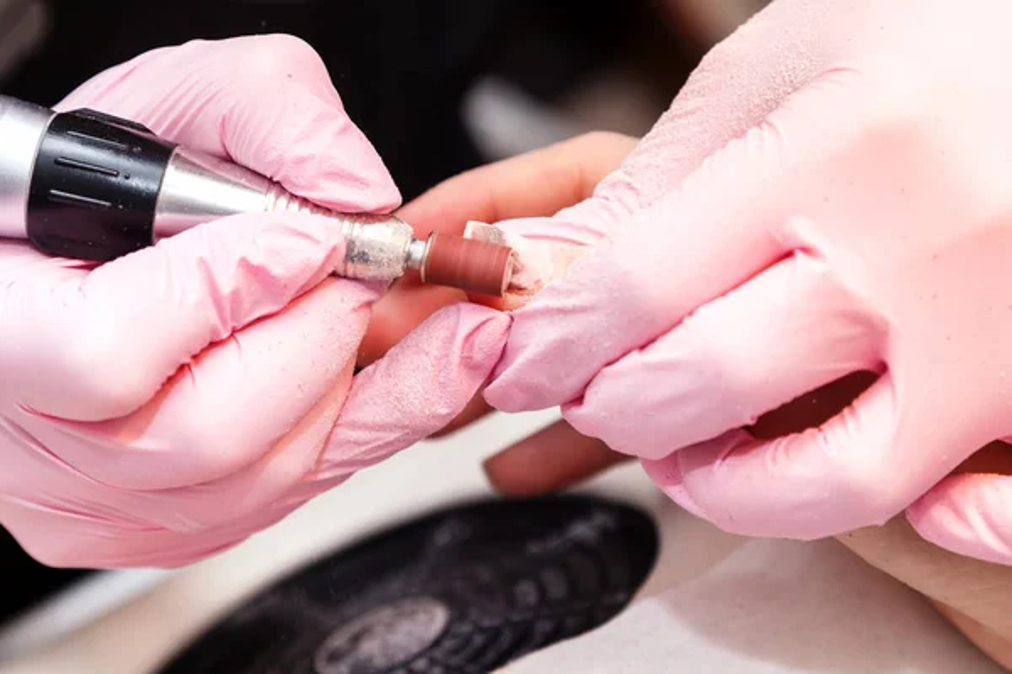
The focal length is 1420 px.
Give the depth of the spot at pixel (682, 132) relative to the camera. (Unit: mm)

around 246 millimeters

please estimate depth for the brown sanding bit
(Unit: mm)

around 221 millimeters

what is distance of the black rubber grip on drill to the camera
(Unit: mm)

around 218 millimeters

